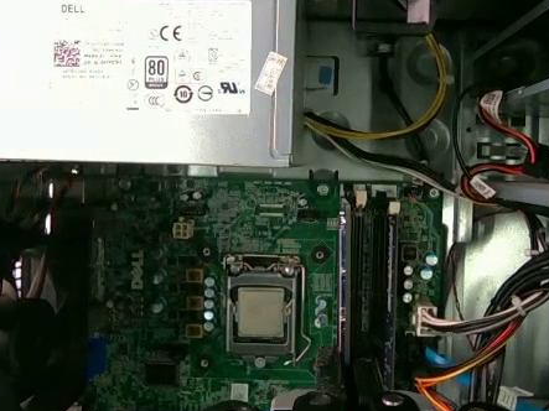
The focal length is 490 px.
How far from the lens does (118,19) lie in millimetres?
184

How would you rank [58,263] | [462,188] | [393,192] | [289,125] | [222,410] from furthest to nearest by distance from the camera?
[393,192] > [462,188] > [58,263] > [289,125] > [222,410]

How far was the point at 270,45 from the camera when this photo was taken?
0.179 metres

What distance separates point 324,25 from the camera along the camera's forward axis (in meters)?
0.323

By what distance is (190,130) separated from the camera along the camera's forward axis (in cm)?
18.5

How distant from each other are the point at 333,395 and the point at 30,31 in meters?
0.168

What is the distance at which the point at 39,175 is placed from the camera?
0.276 metres

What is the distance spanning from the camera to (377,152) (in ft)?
1.057

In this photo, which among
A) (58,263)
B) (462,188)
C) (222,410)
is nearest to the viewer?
(222,410)

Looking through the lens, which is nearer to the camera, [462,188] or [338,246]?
[462,188]

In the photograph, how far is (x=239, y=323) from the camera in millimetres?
330

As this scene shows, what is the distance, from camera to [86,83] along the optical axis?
18.7 cm

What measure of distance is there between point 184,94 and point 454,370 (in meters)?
0.213

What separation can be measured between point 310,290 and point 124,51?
0.656ft

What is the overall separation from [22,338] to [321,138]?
0.203m

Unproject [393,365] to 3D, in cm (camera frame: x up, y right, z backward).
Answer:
(-10.1, 7.6, -31.1)

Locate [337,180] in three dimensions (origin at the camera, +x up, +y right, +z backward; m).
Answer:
(0.017, 0.042, -0.322)

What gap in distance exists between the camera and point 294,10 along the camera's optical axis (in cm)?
17.8

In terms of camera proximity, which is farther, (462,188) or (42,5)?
(462,188)

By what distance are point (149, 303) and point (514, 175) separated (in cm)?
24.4

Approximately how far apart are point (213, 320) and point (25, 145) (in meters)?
0.181

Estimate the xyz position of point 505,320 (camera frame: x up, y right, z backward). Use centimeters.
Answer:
(-6.4, 12.8, -26.4)

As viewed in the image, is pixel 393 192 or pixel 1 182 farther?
pixel 393 192
